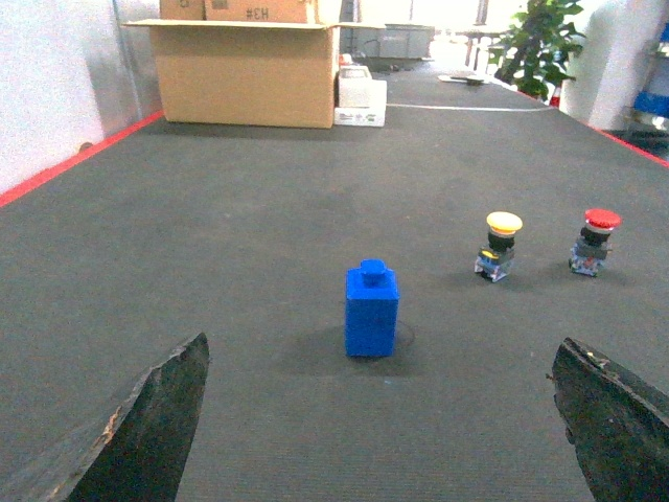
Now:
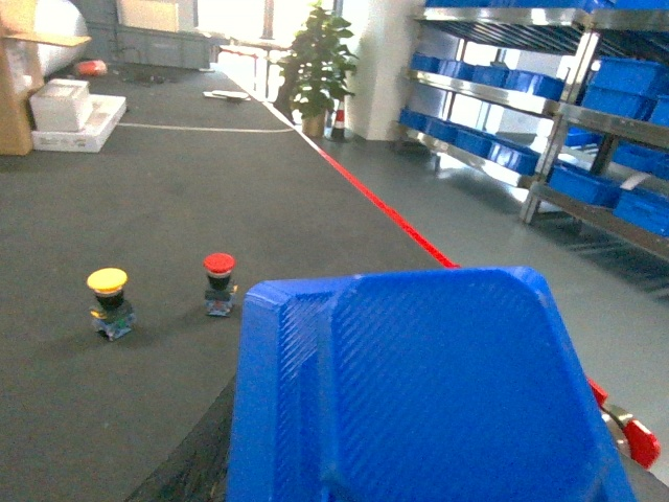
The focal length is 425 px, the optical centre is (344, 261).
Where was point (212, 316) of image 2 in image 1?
[579, 274]
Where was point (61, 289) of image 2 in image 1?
[421, 233]
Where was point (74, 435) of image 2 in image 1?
[508, 357]
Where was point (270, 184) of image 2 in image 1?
[558, 158]
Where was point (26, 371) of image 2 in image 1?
[435, 296]
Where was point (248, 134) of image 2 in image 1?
[506, 112]
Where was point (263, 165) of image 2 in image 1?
[541, 140]
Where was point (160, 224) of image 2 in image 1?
[473, 187]
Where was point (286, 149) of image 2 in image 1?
[555, 126]
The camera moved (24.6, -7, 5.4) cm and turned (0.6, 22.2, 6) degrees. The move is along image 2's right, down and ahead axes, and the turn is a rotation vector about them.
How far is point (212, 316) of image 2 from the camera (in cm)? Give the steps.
In image 1: (579, 274)
Lens distortion: small
With the camera's turn undone = (579, 274) rotated by (-0.6, -22.2, -6) degrees = (395, 263)
Shift in x = 395 - 212 = 183 px
Pixels from centre = 395 - 344 = 51 px
Depth = (focal length * move right - pixels from centre * move ahead) / shift = (425 * 24.6 - 51 * 5.4) / 183 = (10455 - 275.4) / 183 = 10179.6 / 183 = 55.6 cm
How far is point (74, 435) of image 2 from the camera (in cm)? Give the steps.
In image 1: (508, 357)
Lens distortion: small
With the camera's turn undone = (508, 357) rotated by (-0.6, -22.2, -6) degrees = (345, 347)
Shift in x = 345 - 74 = 271 px
Pixels from centre = 345 - 344 = 1 px
Depth = (focal length * move right - pixels from centre * move ahead) / shift = (425 * 24.6 - 1 * 5.4) / 271 = (10455 - 5.4) / 271 = 10449.6 / 271 = 38.6 cm
